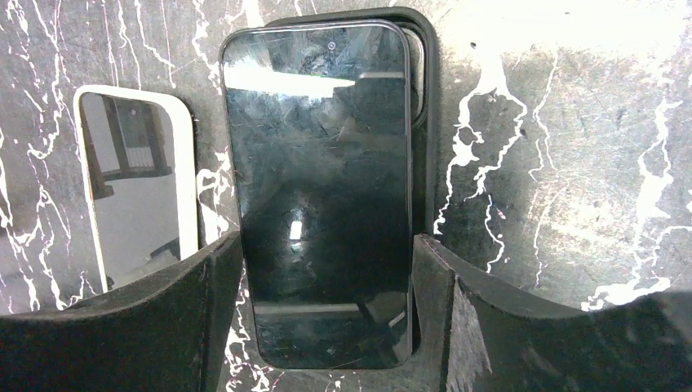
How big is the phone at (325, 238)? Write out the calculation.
Actual span ≈ 14.4 cm
Opposite edges: (313, 25), (333, 367)
Apparent span = √((333 - 313)² + (367 - 25)²) = 343 px
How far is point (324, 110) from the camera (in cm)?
13.1
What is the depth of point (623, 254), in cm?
13.1
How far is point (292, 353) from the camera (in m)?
0.16
